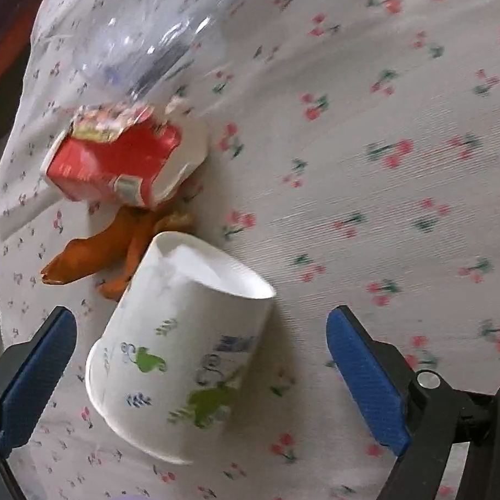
If you ran np.fliplr on the photo, which side would the crushed red carton at pixel (x=125, y=153) appear on, right or left?
Right.
If you push the crushed red carton at pixel (x=125, y=153) toward the centre of the photo, on which side of it are you, left or right?
Left.
